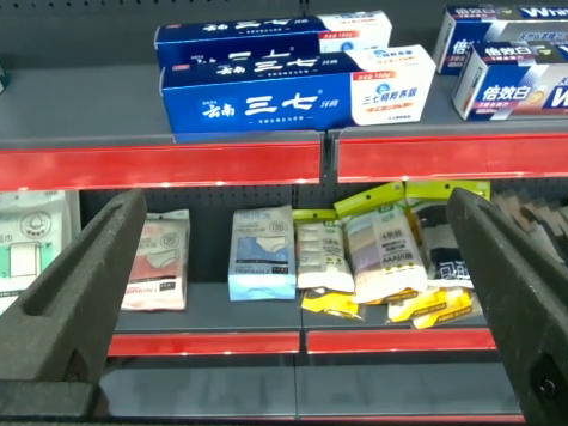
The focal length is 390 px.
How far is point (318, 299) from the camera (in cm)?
66.8
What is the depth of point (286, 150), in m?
0.330
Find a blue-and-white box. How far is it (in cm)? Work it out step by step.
Location: (335, 90)
Endpoints: (165, 104), (431, 82)
Size in the image = sqrt((431 - 165)^2 + (104 - 82)^2) = 267 px
Real size: about 21.1 cm
Distance = focal length * real size / size in the image = 390 * 21.1 / 267 = 30.8 cm
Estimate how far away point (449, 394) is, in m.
0.879
